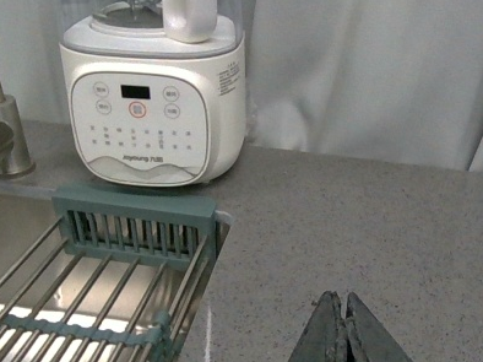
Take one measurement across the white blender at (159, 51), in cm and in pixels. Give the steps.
Physical size ~ 19.2 cm
Edges: (61, 51), (243, 51)
Size in pixels = 243 - 61 = 182 px
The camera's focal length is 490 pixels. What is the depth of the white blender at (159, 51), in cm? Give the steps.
Distance = focal length * physical size / size in pixels = 490 * 19.2 / 182 = 51.7 cm
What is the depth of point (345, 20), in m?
0.640
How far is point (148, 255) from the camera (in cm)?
60.4
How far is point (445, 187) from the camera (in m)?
0.656
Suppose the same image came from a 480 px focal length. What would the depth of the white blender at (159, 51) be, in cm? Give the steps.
Distance = focal length * physical size / size in pixels = 480 * 19.2 / 182 = 50.6 cm
